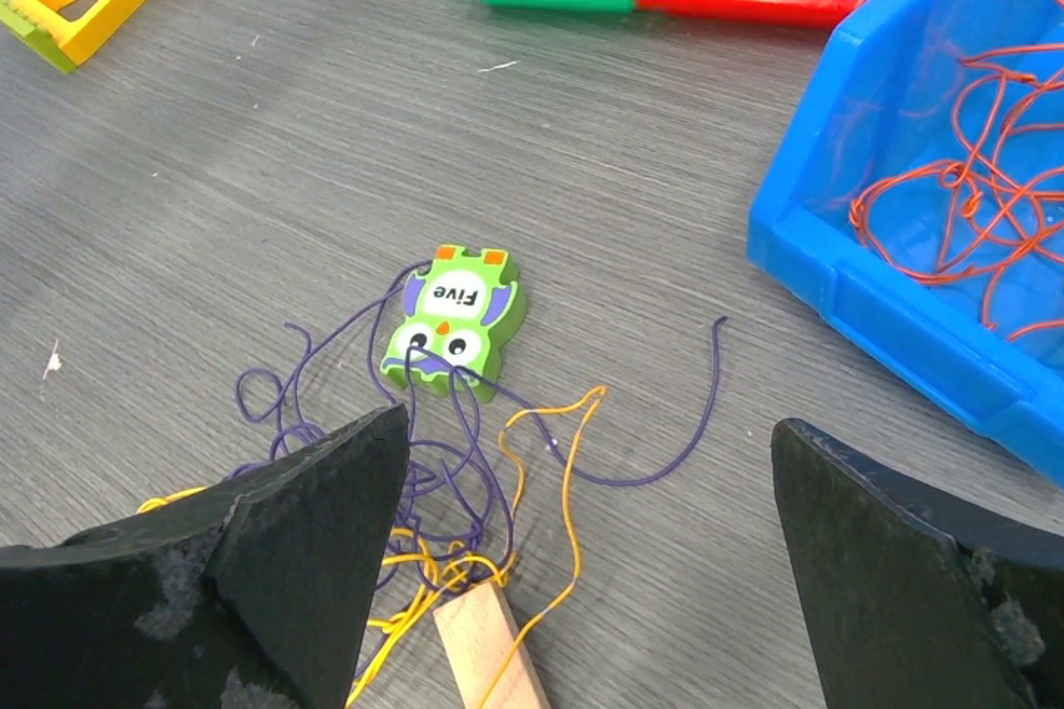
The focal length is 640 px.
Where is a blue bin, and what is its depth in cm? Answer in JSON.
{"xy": [930, 318], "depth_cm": 20.9}
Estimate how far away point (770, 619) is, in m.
0.229
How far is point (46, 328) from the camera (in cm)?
34.6
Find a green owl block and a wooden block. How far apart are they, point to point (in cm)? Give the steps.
Green owl block: at (448, 318), depth ≈ 28.5 cm
Wooden block: at (486, 650), depth ≈ 22.5 cm
Offset across the image ≈ 12.4 cm
Depth offset = 28.5 − 22.5 = 6.0 cm
Total distance = √(offset across the image² + depth offset²) = √(12.4² + 6.0²) = 13.8 cm
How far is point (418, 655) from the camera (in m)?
0.242
